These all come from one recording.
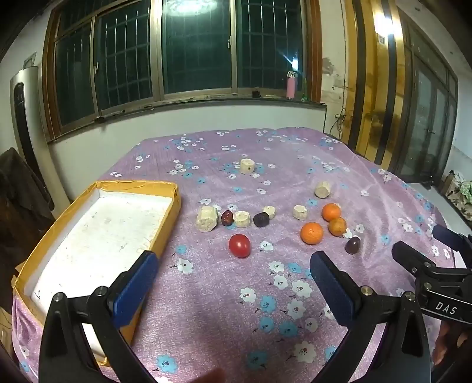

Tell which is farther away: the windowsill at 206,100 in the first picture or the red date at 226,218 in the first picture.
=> the windowsill
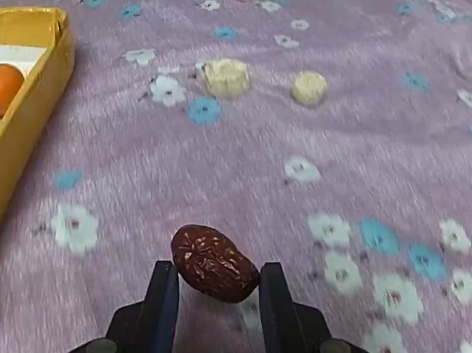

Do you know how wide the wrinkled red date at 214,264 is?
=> 0.019 m
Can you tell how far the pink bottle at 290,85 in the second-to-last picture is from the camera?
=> 1.145 m
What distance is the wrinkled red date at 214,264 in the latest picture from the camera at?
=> 0.114 m
